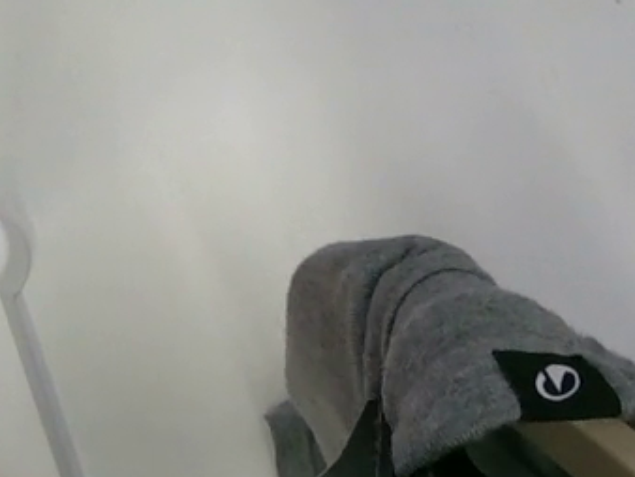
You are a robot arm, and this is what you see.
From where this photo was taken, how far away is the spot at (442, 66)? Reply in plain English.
The spot at (442, 66) is at a depth of 47.0 centimeters.
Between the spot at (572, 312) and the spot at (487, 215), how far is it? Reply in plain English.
The direct distance between the spot at (487, 215) and the spot at (572, 312) works out to 7.8 centimeters.
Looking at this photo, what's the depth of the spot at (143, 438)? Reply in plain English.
In this image, the depth of the spot at (143, 438) is roughly 39.2 centimeters.
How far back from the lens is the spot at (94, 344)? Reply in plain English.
The spot at (94, 344) sits 40.8 centimeters from the camera.
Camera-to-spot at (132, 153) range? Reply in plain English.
From where the picture was taken, the spot at (132, 153) is about 44.3 centimeters away.
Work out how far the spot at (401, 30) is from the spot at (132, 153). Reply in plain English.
In the real scene, the spot at (401, 30) and the spot at (132, 153) are separated by 18.1 centimeters, point to point.
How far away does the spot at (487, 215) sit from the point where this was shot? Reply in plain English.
The spot at (487, 215) is at a depth of 43.9 centimeters.
